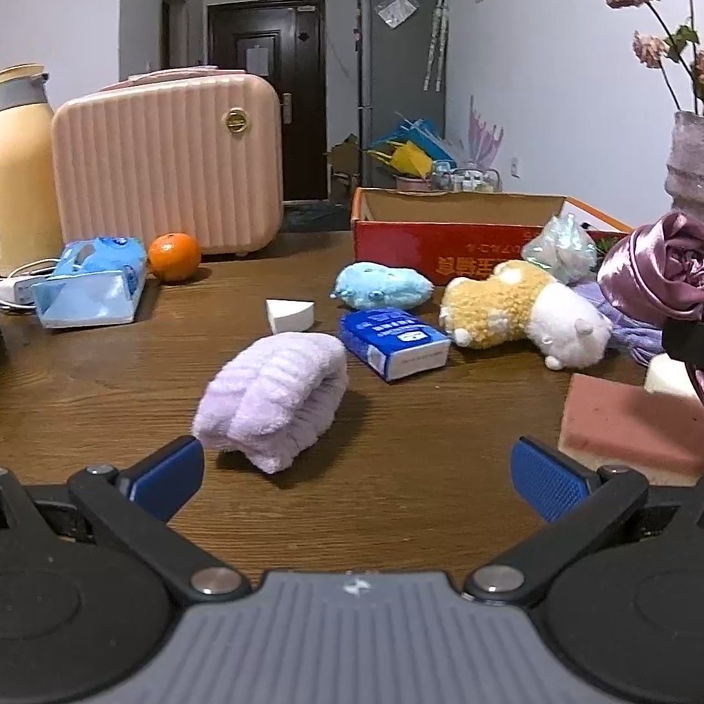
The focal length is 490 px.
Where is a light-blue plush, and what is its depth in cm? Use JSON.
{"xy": [381, 285], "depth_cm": 43.0}
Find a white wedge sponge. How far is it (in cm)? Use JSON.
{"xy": [290, 314], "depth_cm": 40.5}
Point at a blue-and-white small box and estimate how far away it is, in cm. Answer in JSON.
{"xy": [394, 342], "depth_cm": 33.9}
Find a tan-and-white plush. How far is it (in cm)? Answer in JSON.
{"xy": [523, 313], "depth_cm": 36.4}
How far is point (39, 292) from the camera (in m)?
0.392
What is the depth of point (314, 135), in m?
4.620
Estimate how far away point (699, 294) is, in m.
0.164
